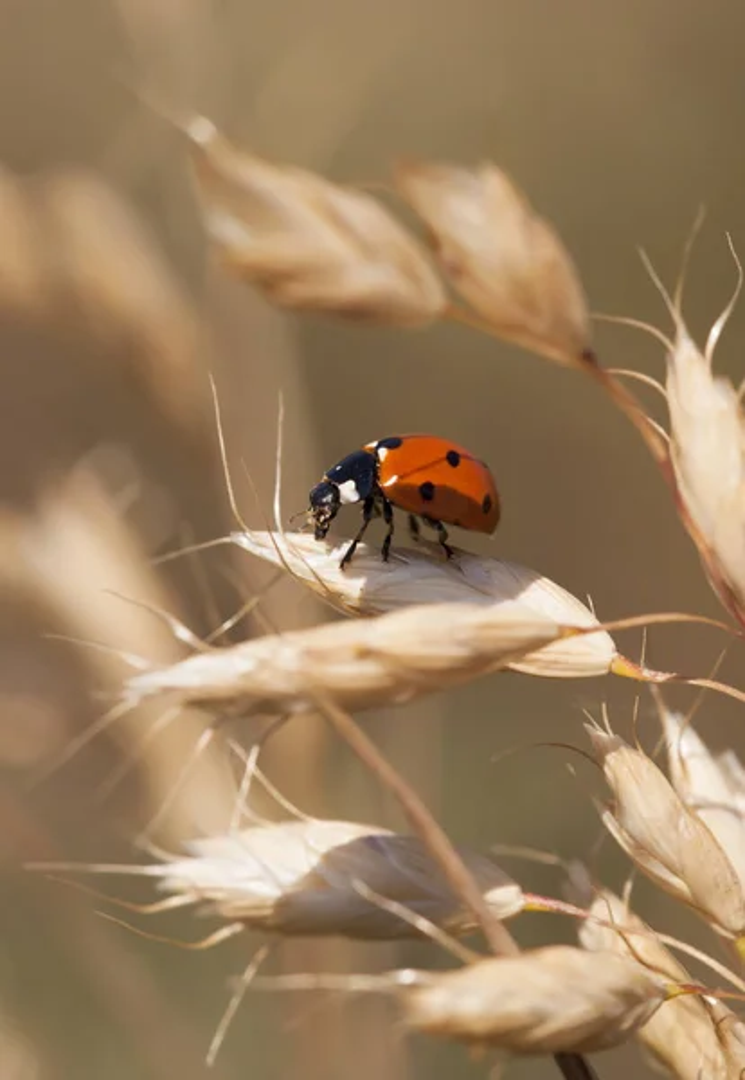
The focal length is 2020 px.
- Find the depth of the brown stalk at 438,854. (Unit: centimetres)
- Somewhere near 7.9 cm.
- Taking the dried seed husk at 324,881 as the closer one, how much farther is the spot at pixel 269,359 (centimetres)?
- Just about 4.5 cm.
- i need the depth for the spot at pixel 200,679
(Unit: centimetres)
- The camera is 8.1 cm from the spot at pixel 200,679.
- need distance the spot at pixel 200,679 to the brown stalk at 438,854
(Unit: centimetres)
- It comes to 1.2 cm.
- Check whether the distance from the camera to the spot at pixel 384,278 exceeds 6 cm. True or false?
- True
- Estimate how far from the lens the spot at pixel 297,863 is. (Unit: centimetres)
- Maybe 9.1 cm.
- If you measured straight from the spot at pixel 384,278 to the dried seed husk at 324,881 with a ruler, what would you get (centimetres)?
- I get 2.8 cm.
